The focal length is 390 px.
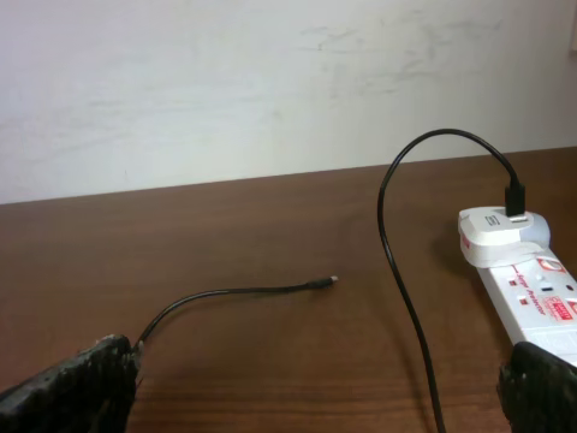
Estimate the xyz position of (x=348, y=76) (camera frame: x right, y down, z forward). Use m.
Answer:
(0.086, -0.201, 0.552)

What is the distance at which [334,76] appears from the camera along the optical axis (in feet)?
1.818

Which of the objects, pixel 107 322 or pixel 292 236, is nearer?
pixel 107 322

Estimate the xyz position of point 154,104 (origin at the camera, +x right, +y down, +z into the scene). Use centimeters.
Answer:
(-19.9, -16.8, 60.2)

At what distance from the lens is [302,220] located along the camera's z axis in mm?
501

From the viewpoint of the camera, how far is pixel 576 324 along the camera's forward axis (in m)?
0.257

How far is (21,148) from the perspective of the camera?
66.1 cm

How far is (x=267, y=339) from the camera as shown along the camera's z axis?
333 mm

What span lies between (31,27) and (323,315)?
567 mm

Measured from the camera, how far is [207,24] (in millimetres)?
542

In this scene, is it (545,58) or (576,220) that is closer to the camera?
(576,220)

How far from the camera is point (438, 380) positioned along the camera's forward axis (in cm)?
27.0

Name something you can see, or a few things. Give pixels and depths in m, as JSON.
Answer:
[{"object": "strip", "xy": [549, 306], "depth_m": 0.274}]

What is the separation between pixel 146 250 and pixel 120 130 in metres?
0.233

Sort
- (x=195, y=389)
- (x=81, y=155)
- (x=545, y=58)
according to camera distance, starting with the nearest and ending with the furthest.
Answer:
(x=195, y=389), (x=545, y=58), (x=81, y=155)

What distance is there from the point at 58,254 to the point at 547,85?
0.704 meters

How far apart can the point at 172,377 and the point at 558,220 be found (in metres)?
0.418

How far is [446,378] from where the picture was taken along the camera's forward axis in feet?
0.882
